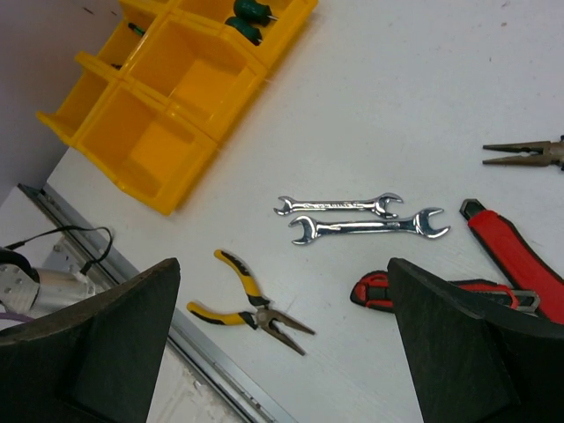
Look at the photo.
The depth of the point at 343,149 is 417 mm.
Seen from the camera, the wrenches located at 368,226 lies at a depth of 376 mm.
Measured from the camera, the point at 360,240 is 376 mm away.
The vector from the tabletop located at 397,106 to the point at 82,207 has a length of 505 mm.
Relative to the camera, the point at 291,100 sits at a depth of 468 mm.
